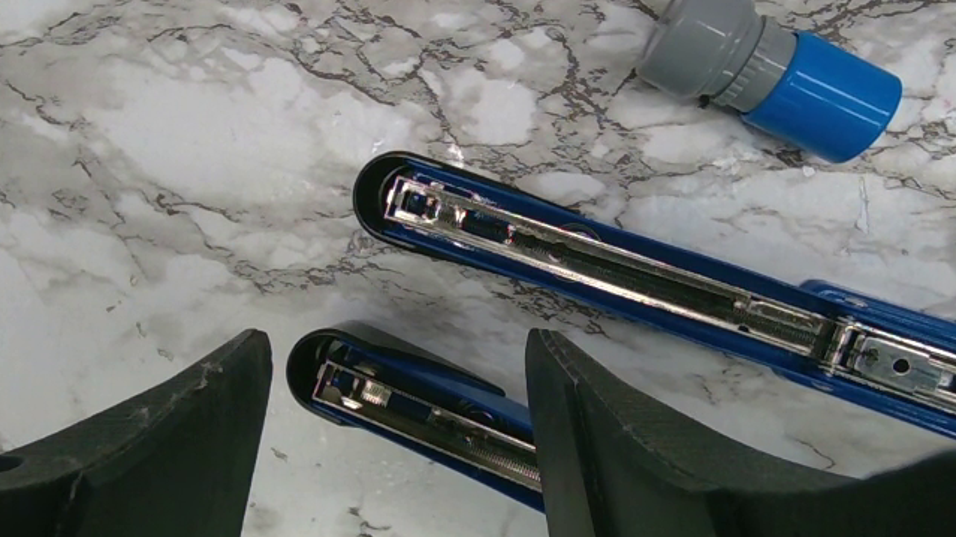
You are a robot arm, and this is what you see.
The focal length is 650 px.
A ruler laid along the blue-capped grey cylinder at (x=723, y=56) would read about seven centimetres.
